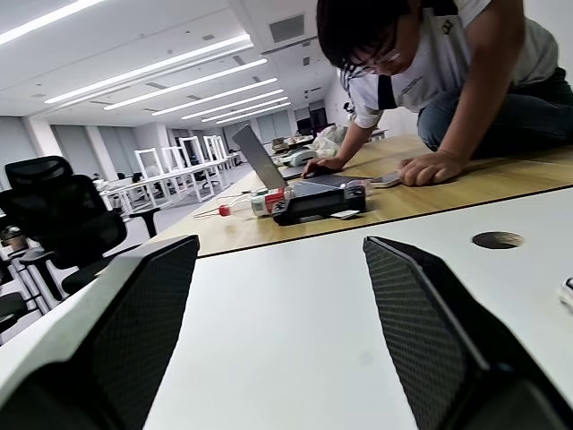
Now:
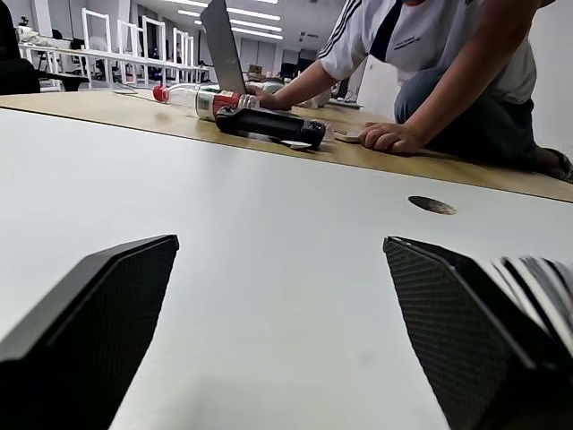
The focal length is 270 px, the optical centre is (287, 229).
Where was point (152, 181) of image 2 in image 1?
[256, 304]
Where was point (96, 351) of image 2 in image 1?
on the gripper
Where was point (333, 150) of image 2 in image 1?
[379, 205]
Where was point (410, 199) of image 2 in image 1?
[474, 240]
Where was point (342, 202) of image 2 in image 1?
hidden
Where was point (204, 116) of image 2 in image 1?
[261, 215]
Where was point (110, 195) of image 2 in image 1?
[235, 330]
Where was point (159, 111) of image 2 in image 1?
[226, 224]
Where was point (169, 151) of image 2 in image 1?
[253, 267]
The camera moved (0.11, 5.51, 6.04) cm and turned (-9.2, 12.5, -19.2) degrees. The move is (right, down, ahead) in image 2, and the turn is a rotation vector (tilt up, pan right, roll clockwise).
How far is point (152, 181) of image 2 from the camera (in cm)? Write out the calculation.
Same point in image 1: (256, 304)
Lens distortion: small
Without the rotation = (256, 304) rotated by (9.2, -12.5, 19.2) degrees = (180, 238)
Shift in y = 238 - 181 = 57 px
Pixels from centre = 238 - 229 = 9 px
Depth = (focal length * move down - pixels from centre * move ahead) / shift = (270 * 5.51 - 9 * 6.04) / 57 = (1487.7 - 54.36) / 57 = 1433.34 / 57 = 25.1 cm
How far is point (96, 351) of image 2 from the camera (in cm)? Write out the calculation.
Same point in image 1: it moves with the camera, so can't triangulate
Estimated depth ~ 5.8 cm
